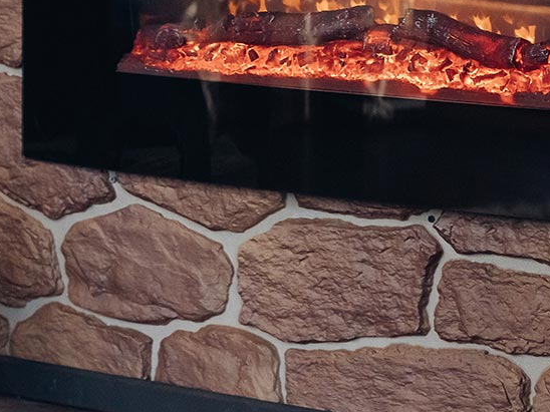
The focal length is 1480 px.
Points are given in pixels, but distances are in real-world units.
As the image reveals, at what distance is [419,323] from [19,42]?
706mm

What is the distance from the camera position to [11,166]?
2173 millimetres

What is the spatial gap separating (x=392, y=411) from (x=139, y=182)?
0.48m

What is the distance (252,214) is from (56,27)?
388 millimetres

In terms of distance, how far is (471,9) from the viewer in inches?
72.3

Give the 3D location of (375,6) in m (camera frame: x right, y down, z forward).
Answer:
(0.13, -0.25, 1.89)

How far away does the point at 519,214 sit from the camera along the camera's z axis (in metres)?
1.79

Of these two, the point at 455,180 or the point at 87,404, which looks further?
the point at 87,404

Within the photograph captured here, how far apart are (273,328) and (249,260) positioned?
10 cm

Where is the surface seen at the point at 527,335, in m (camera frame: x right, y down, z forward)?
(0.31, 0.16, 1.85)

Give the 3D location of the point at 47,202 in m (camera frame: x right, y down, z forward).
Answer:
(-0.33, 0.00, 2.16)

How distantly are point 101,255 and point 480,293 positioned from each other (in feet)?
1.88

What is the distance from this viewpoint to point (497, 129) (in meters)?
1.77

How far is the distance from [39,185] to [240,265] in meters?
0.34

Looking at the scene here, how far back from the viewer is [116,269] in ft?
6.98

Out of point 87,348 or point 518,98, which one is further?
point 87,348

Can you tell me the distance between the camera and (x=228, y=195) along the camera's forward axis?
201cm

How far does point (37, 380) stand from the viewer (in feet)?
7.20

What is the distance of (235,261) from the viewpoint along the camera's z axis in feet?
6.65

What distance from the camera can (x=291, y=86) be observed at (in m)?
1.93

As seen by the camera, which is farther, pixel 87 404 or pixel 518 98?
pixel 87 404
